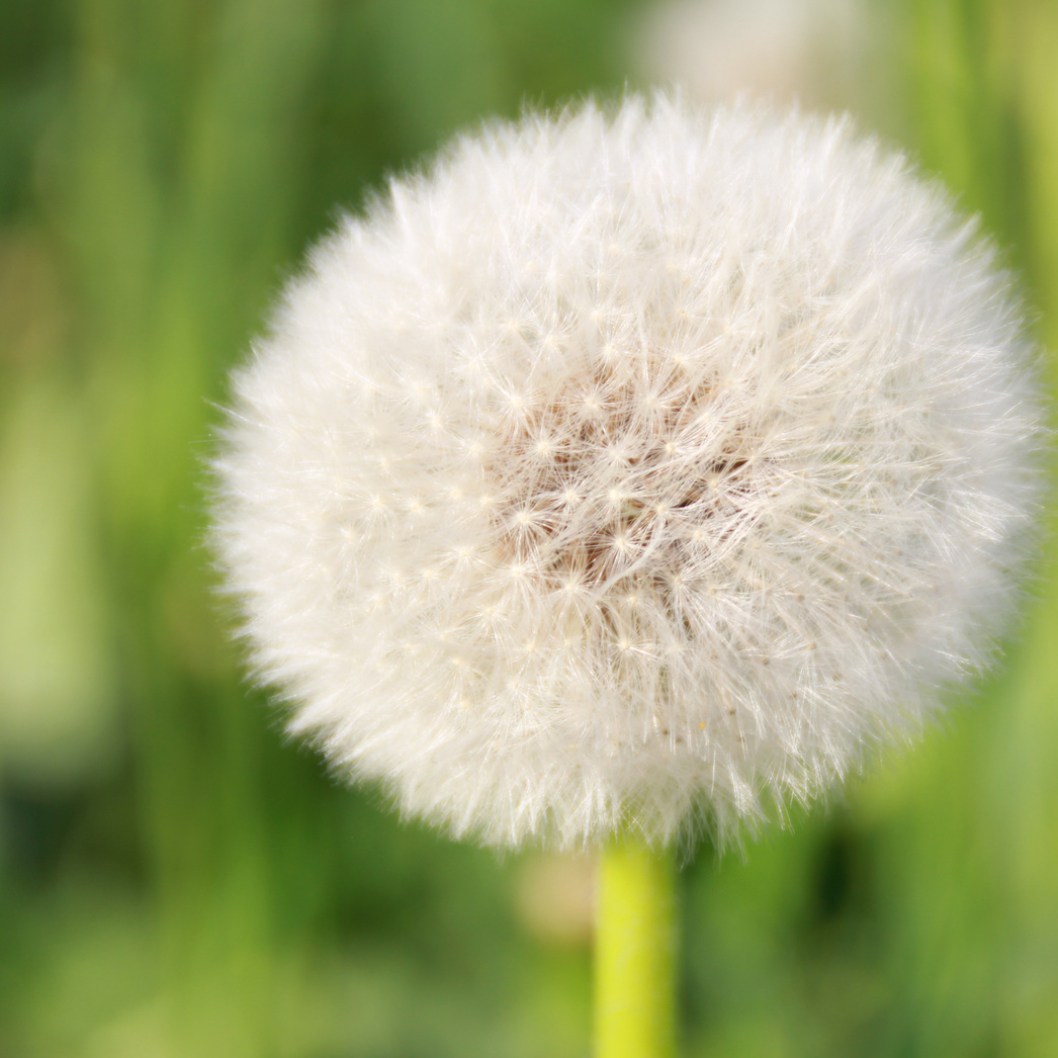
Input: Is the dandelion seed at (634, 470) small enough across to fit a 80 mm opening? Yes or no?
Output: Yes.
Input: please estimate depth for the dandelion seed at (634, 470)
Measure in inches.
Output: 4.0
